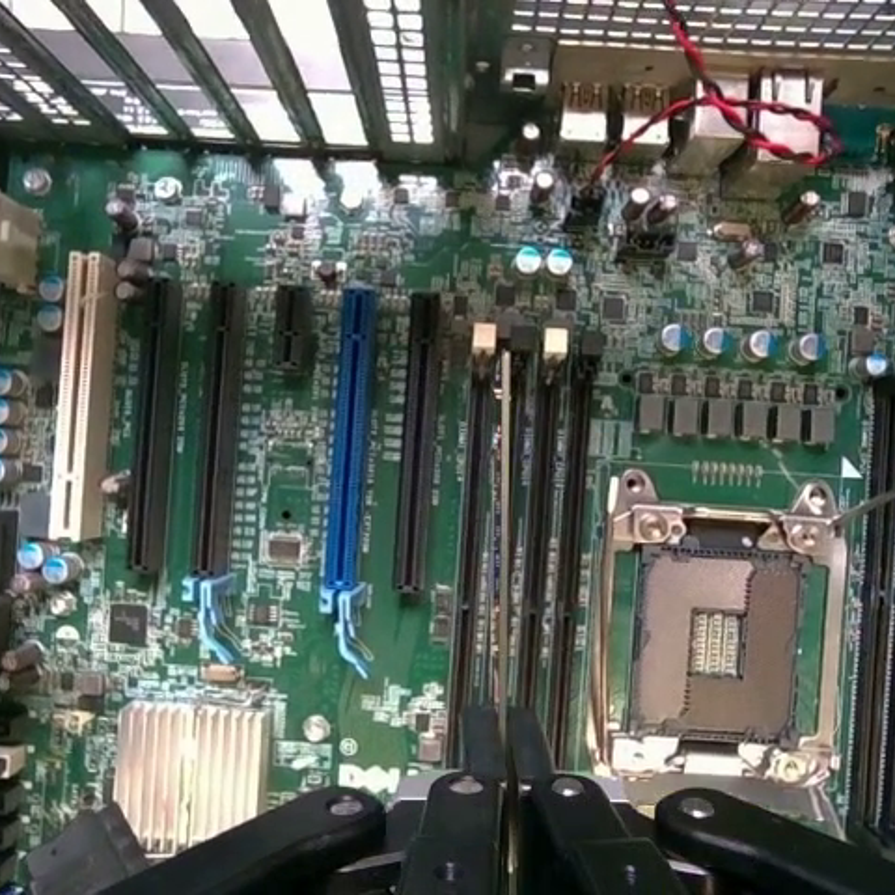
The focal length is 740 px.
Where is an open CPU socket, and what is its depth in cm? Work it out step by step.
Location: (724, 636)
Edges: (593, 642), (839, 656)
Size in the image = sqrt((839 - 593)**2 + (656 - 642)**2) = 246 px
Physical size ~ 7.6 cm
Distance = focal length * physical size / size in the image = 740 * 7.6 / 246 = 22.9 cm
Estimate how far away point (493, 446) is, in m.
0.227
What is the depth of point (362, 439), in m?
0.223
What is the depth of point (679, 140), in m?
0.213
